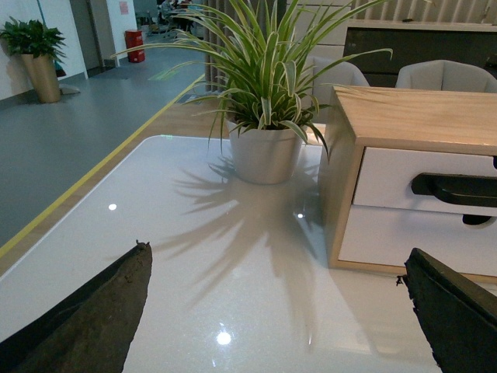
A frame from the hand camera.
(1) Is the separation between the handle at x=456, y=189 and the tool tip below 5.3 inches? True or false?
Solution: false
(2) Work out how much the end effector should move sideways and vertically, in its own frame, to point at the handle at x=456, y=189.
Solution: 8.8 inches right; 4.0 inches down
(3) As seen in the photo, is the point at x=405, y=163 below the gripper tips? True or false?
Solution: false
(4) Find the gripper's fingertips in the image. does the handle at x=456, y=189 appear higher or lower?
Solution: higher
